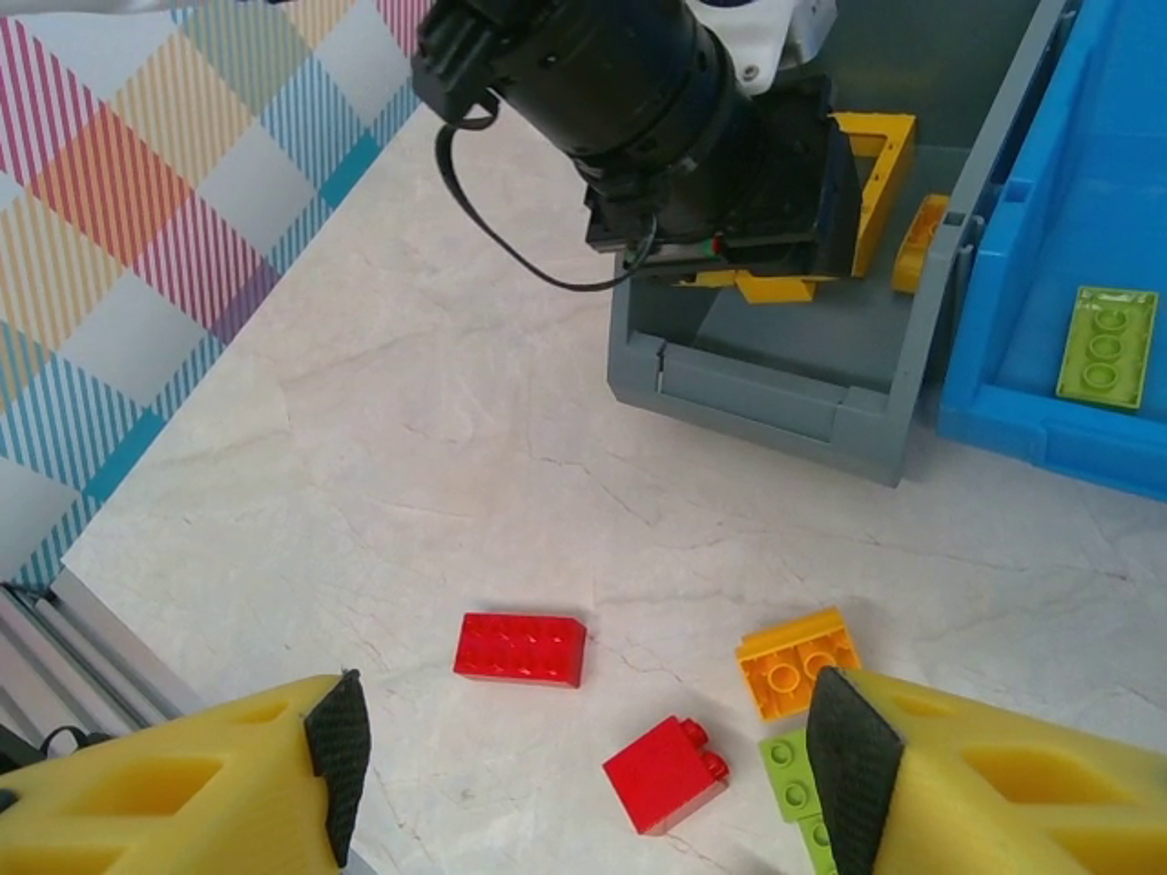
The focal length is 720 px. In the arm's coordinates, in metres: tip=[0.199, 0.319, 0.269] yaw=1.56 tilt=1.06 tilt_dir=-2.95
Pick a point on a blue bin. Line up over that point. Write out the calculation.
Blue bin: at (1080, 219)
Going straight down, the gripper lands at: (793, 834)
Error right in the image ≈ 0.197 m
Error up in the image ≈ 0.281 m
Image right, in the arm's axes = (cos(yaw), sin(yaw)) = (cos(1.56), sin(1.56)) = (0.011, 1.000)
Image up, in the arm's axes = (-sin(yaw), cos(yaw)) = (-1.000, 0.011)
Move = error right × image right + error up × image up = 0.197 × (0.011, 1.000) + 0.281 × (-1.000, 0.011) = (-0.279, 0.200) m
Goal = tip + move = (0.199, 0.319) + (-0.279, 0.200) = (-0.080, 0.519) m
Distance to move = √((-0.279)² + 0.200²) = 0.343 m
Already lined up (within 0.02 m)? 0.343 ≥ 0.02, so no
